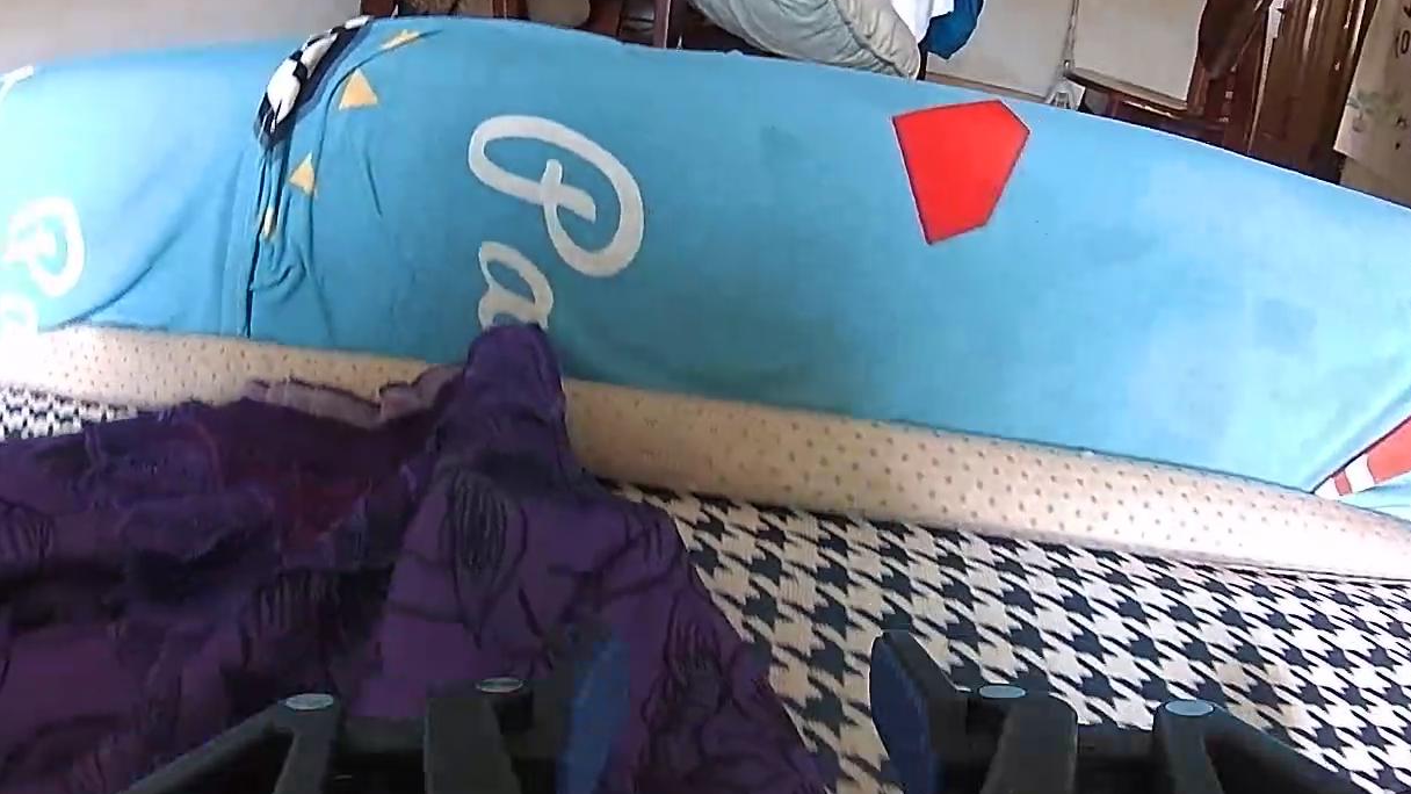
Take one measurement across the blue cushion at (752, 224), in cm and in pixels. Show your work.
Physical span ~ 14.9 cm
Endpoints: (732, 400), (772, 61)
Apparent span = sqrt((772 - 732)**2 + (400 - 61)**2) = 341 px
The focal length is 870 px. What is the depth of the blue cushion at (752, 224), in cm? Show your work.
Depth = focal length * physical span / apparent span = 870 * 14.9 / 341 = 38.0 cm
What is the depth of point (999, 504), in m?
0.35
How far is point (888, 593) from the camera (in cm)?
32.0
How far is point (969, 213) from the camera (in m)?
0.34
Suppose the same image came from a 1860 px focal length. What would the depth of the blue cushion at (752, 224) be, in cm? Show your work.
Depth = focal length * physical span / apparent span = 1860 * 14.9 / 341 = 81.3 cm
